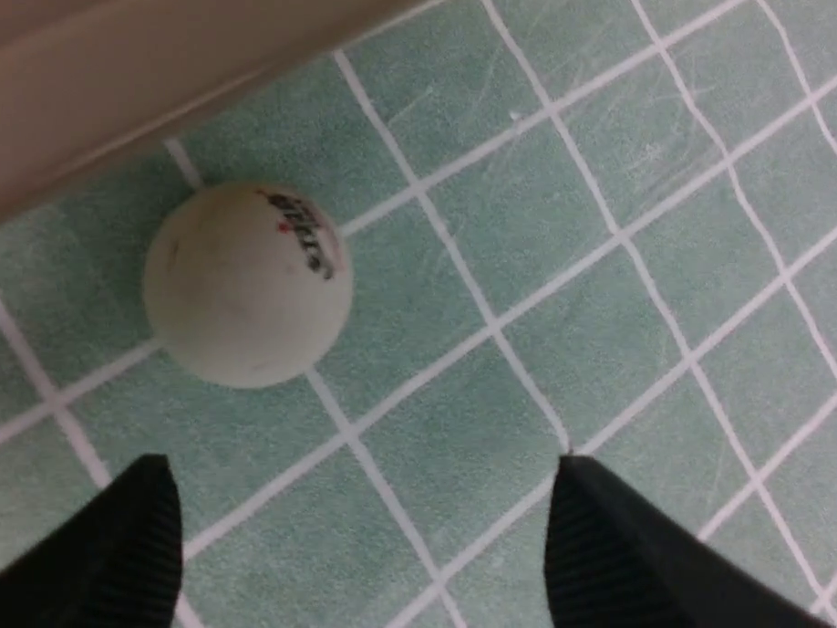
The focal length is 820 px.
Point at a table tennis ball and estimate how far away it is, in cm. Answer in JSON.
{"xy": [248, 266], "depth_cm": 14.4}
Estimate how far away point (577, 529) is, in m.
0.107
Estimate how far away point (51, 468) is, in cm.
15.7
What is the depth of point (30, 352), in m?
0.159
